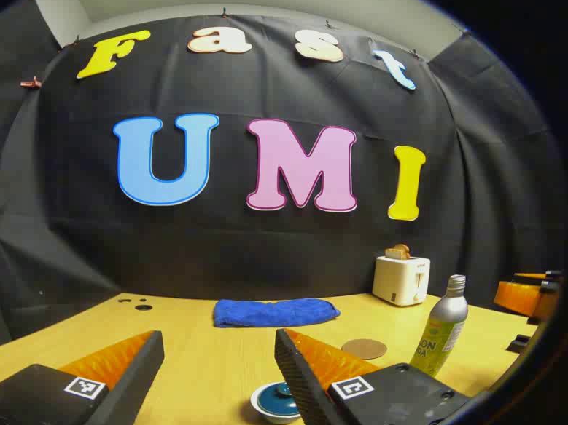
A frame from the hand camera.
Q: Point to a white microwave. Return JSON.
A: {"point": null}
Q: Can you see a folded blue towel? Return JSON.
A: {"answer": true}
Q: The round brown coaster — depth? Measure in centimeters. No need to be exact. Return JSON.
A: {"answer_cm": 39}
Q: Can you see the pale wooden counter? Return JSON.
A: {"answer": true}
